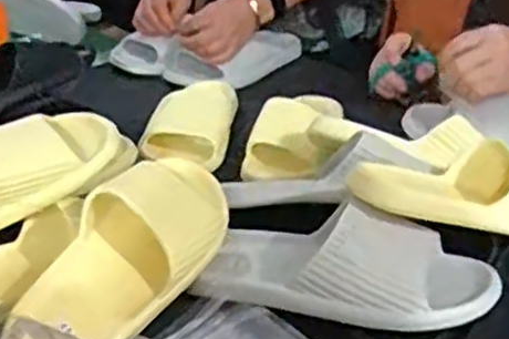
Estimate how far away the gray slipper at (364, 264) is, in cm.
66.7
